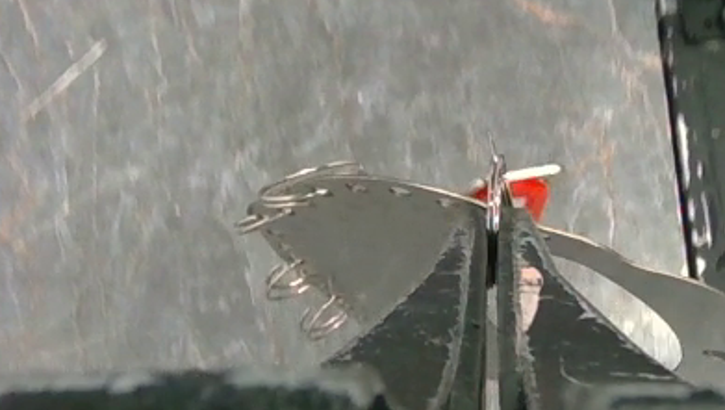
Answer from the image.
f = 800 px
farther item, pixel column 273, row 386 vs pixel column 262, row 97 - Pixel column 262, row 97
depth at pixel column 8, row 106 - 55.8 centimetres
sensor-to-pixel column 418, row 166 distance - 49.0 centimetres
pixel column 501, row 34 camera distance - 51.3 centimetres
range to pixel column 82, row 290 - 50.0 centimetres
